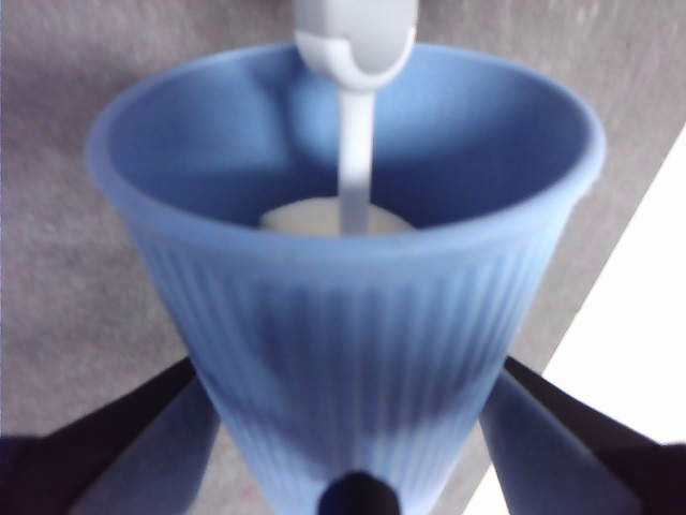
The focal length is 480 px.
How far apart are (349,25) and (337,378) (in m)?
0.049

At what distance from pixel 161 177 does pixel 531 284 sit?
2.60 inches

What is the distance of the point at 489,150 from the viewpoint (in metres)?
0.103

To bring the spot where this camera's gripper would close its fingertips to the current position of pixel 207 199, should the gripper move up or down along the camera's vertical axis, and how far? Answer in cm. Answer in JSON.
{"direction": "up", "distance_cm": 3.8}

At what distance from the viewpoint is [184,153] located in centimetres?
9.5

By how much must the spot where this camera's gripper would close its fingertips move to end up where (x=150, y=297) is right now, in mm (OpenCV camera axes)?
(-79, -9, 58)

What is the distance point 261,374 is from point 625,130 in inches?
20.13

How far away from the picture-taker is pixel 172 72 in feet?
0.296

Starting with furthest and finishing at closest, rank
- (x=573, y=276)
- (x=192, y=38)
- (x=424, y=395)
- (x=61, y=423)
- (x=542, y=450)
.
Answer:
(x=573, y=276) → (x=61, y=423) → (x=192, y=38) → (x=542, y=450) → (x=424, y=395)

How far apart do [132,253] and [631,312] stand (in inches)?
25.14

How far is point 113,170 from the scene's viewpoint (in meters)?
0.063

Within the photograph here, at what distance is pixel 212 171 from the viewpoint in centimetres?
10.3

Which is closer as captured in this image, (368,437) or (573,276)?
(368,437)

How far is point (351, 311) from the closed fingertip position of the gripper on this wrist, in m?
0.079

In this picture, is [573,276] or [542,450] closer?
[542,450]

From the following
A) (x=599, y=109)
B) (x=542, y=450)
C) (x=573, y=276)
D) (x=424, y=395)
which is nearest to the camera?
(x=424, y=395)

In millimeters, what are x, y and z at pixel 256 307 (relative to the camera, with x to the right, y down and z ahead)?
(-11, 6, 58)

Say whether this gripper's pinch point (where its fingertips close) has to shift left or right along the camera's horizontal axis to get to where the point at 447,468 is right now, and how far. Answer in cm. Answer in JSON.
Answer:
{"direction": "right", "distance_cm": 2.0}

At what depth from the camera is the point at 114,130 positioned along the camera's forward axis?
0.073 m

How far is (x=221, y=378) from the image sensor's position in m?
0.077

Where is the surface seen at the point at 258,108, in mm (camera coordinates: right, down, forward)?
(-21, -33, 107)

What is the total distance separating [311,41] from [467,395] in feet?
0.199

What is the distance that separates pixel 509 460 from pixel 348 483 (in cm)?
4.3

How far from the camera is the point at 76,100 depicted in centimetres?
14.2

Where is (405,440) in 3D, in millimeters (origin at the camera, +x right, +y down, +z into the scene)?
(9, 31, 81)

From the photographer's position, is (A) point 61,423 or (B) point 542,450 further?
(A) point 61,423

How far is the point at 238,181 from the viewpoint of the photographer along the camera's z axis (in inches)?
4.32
